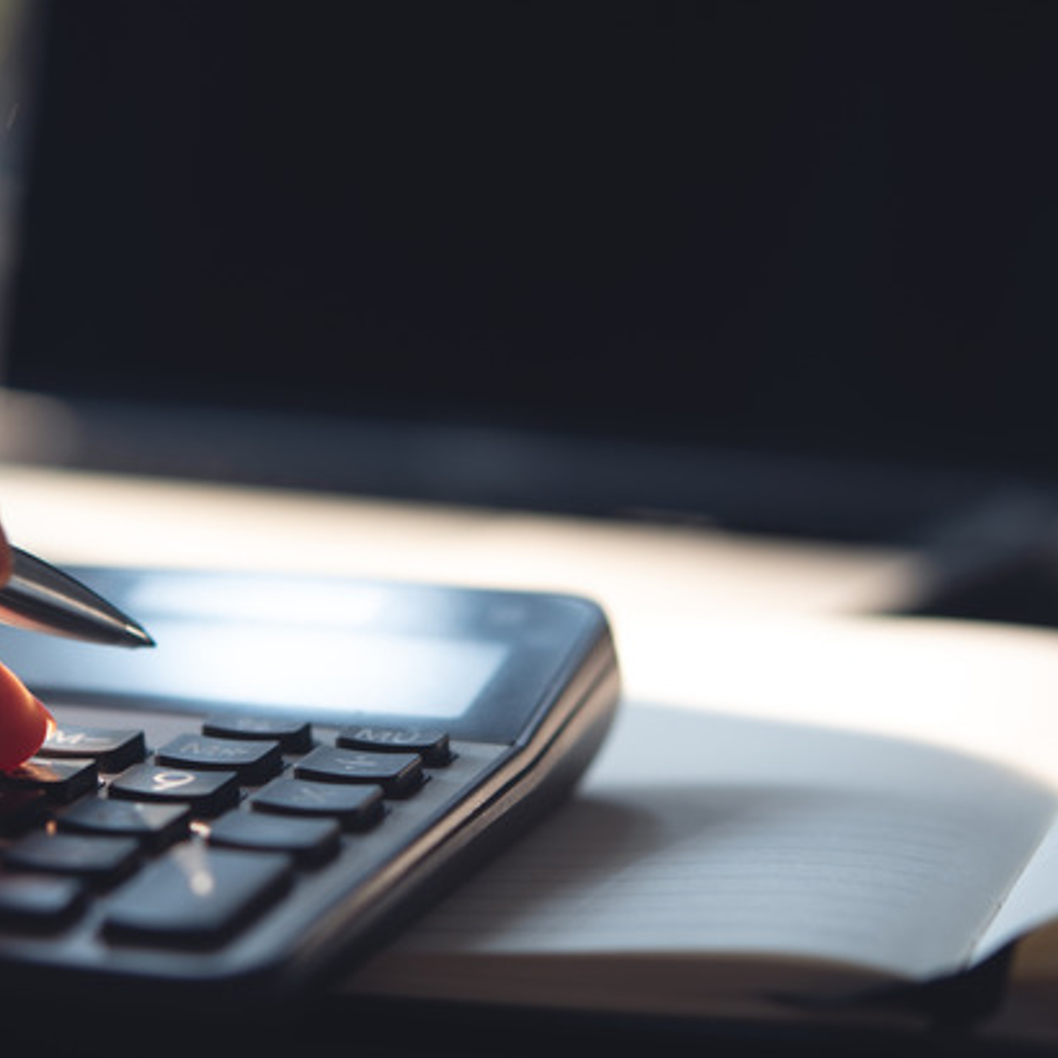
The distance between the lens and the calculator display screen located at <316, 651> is 0.44 m.
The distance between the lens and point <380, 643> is 0.44 m.
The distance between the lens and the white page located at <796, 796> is 0.41 m.
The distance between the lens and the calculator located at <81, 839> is 0.35 m.
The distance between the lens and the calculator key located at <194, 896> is 0.33 m.
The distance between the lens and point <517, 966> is 0.34 m.
